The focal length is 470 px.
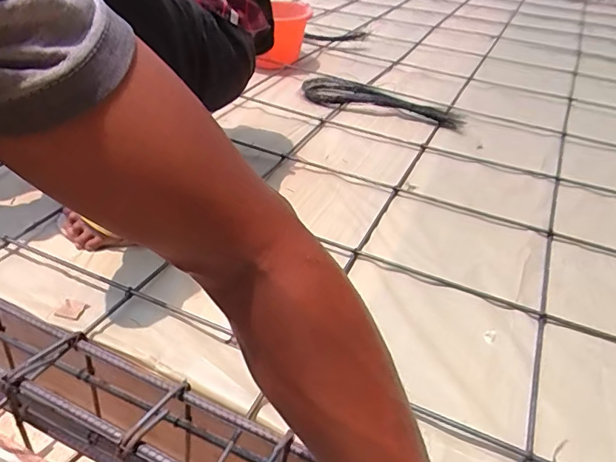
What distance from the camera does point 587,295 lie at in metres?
0.699

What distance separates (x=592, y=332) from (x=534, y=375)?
0.387 ft

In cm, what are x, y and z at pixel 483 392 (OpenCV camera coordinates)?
(21.8, 20.0, 58.2)

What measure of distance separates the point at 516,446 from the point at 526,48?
5.234 feet

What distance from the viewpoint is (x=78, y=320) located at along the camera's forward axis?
2.131ft

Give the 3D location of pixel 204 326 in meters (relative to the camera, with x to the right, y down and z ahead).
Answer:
(-0.140, 0.130, 0.637)

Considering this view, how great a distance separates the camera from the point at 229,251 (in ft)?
0.784

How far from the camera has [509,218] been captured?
0.837m

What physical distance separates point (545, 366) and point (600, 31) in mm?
1929

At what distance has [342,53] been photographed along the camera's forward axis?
1.419 meters

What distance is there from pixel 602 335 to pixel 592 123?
0.748m

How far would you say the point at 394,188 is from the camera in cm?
89.7

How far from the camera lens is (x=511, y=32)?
184.2 centimetres

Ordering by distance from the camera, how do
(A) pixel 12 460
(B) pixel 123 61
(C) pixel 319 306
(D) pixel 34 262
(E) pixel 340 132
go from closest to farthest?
(B) pixel 123 61 < (C) pixel 319 306 < (A) pixel 12 460 < (D) pixel 34 262 < (E) pixel 340 132

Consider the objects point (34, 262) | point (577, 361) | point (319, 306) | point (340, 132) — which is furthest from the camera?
point (340, 132)

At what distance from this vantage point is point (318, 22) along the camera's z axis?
1.580 meters

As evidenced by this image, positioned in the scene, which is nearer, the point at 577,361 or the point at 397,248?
the point at 577,361

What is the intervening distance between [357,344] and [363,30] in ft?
4.884

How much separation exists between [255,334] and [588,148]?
1065mm

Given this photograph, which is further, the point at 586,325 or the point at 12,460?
the point at 586,325

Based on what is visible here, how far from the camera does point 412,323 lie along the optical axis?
0.654 m

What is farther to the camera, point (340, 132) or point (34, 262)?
point (340, 132)

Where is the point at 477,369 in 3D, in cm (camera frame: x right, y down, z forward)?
(21.9, 17.8, 60.5)
